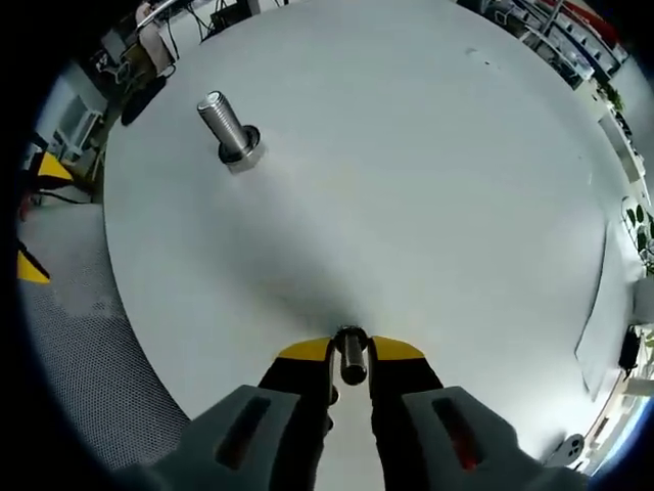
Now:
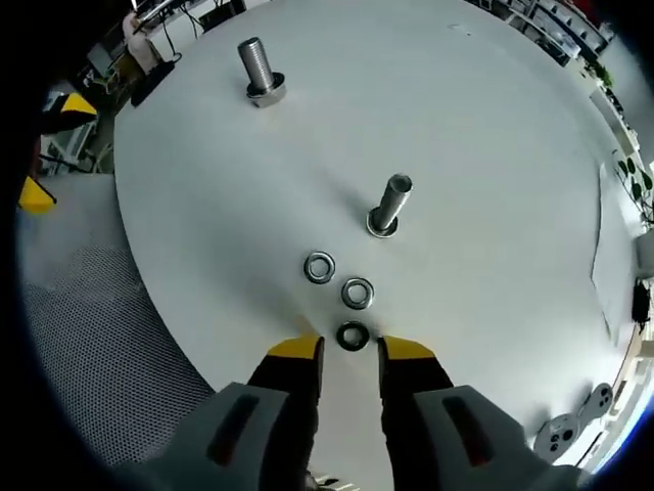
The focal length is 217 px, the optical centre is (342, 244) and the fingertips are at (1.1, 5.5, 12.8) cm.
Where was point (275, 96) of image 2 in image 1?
[250, 161]
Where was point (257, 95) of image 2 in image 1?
[229, 162]
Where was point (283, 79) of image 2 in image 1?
[259, 137]
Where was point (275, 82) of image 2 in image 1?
[250, 142]
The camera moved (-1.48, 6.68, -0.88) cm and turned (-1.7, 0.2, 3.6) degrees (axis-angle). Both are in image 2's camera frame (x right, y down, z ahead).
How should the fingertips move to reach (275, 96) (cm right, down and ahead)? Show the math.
Same point in image 1: (250, 161)
Lens distortion: too large to triangulate
Depth by eye ~ 15.0 cm
Right of the camera ~ -5.8 cm
Down from the camera ~ -12.9 cm
Offset = (right, down, depth) - fingertips = (-5.8, -12.9, 15.0) - (1.1, 5.5, 12.8) = (-6.9, -18.4, 2.2) cm
Between the fingers? no
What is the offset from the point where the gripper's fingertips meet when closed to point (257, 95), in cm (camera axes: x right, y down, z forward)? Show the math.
Same point in image 1: (229, 162)
Lens distortion: too large to triangulate
Depth by eye ~ 14.3 cm
Right of the camera ~ -7.3 cm
Down from the camera ~ -12.8 cm
Offset = (right, down, depth) - fingertips = (-7.3, -12.8, 14.3) - (1.1, 5.5, 12.8) = (-8.4, -18.3, 1.5) cm
Between the fingers? no
